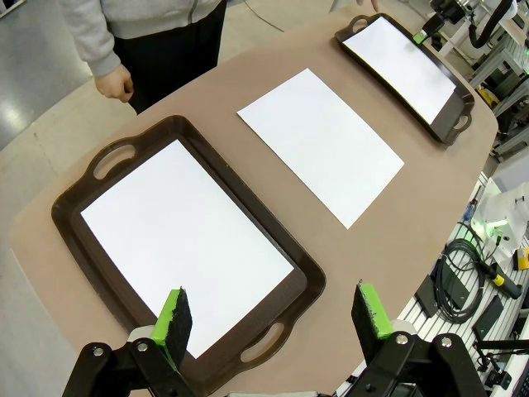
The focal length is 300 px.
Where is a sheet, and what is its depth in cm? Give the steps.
Location: (311, 128)
Edges: (274, 89), (376, 196)
Span in the image = sqrt((376 - 274)**2 + (196 - 89)**2) = 148 px
Actual span ~ 29.2 cm
Distance from the camera = focal length * actual span / span in the image = 300 * 29.2 / 148 = 59.2 cm
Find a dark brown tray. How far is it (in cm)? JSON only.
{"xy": [207, 372], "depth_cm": 40.0}
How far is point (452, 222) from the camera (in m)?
0.569
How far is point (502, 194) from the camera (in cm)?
70.1
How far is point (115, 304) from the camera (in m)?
0.396
